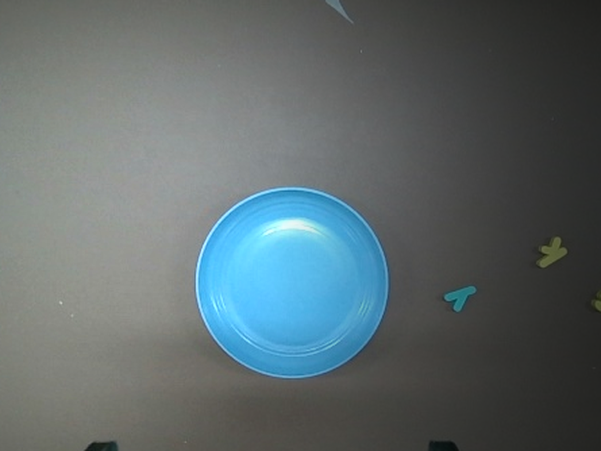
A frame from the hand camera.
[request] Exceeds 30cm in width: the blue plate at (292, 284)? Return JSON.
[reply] {"result": false}
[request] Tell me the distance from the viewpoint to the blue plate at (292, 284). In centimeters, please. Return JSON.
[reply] {"result_cm": 55.6}
